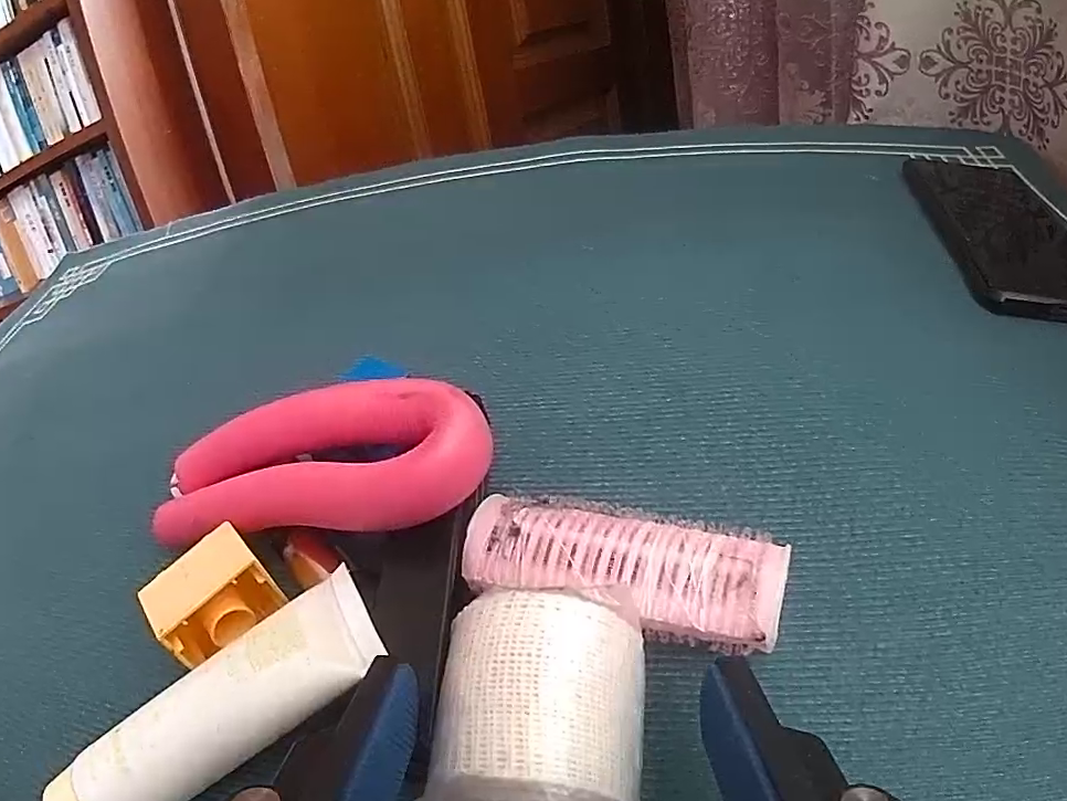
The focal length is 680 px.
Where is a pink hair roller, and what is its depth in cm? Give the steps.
Pixel: (631, 572)
Edge pixels: (467, 540), (783, 600)
Span in the image = √((783 − 467)² + (600 − 540)²) = 322 px
Real span ≈ 6.8 cm
Distance from the camera = focal length × real span ÷ span in the image = 680 × 6.8 ÷ 322 = 14.4 cm
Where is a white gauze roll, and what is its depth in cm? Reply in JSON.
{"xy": [543, 714], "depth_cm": 10.8}
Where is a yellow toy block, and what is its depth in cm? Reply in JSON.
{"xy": [211, 593], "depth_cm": 14.1}
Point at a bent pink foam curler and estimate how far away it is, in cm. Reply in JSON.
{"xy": [345, 467], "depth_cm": 14.7}
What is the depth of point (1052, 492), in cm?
15.6
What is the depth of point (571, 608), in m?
0.122
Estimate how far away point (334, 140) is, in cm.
47.1
